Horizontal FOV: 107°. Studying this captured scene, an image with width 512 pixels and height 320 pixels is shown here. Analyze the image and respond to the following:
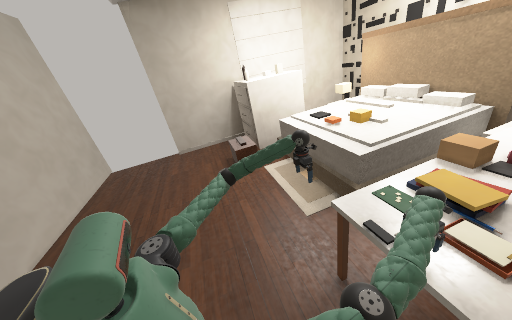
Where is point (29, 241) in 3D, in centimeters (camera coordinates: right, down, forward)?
(-267.3, 96.2, 224.5)

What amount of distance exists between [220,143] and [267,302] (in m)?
3.802

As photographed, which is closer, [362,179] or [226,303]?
[226,303]

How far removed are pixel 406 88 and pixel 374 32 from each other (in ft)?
3.974

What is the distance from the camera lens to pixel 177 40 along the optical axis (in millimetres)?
3812

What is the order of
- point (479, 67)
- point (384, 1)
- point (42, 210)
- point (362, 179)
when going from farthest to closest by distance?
point (384, 1)
point (42, 210)
point (479, 67)
point (362, 179)

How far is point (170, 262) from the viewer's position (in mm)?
693

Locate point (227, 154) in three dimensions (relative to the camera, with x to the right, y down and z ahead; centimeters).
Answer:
(-61.0, -11.8, 407.1)

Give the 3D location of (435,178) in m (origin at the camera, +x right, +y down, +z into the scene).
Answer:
(0.998, 0.103, 1.057)

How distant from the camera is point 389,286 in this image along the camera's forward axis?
0.457 metres

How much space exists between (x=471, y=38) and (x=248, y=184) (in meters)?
3.244

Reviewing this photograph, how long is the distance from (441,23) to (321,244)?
313.9 cm

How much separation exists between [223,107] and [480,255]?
4484 mm

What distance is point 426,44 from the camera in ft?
8.634

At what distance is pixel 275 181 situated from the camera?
2.816m

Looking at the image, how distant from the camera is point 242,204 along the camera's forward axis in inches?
98.09

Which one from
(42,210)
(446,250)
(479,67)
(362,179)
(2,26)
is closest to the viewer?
(446,250)

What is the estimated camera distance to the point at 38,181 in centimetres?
259.8

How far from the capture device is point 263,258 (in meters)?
1.746

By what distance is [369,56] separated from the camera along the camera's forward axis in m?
3.479

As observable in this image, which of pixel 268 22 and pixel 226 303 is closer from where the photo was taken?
pixel 226 303

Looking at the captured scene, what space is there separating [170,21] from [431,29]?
4.247 m

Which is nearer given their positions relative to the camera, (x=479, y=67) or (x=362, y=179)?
(x=362, y=179)
